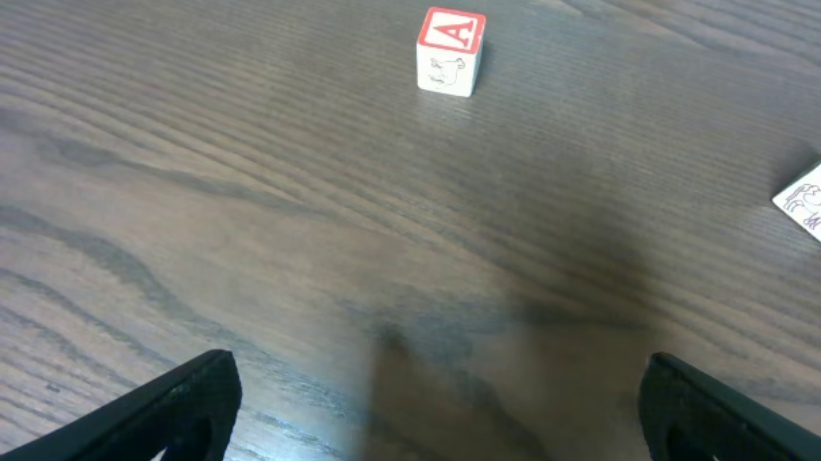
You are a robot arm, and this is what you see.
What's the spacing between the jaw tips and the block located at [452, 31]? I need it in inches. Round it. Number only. 7
